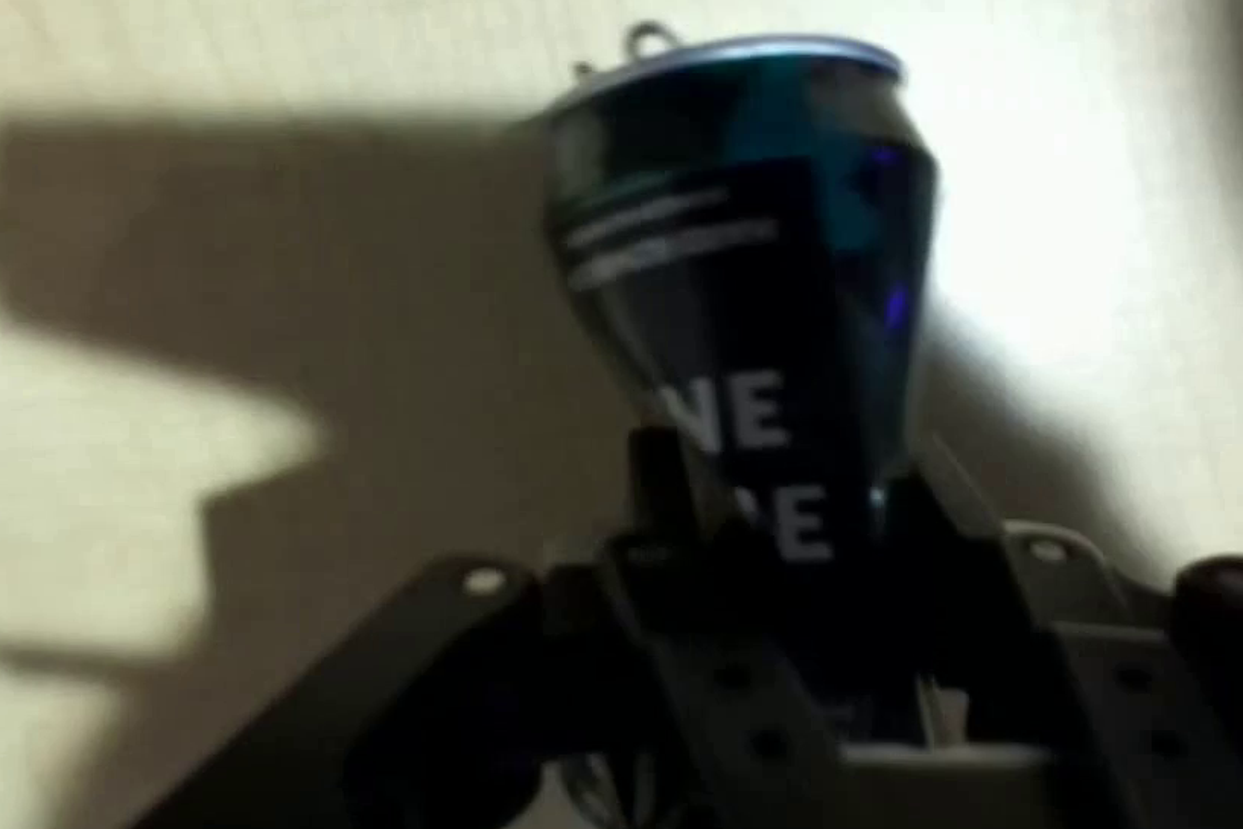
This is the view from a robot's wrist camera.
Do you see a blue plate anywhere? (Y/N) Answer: N
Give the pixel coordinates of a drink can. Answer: x=743, y=227
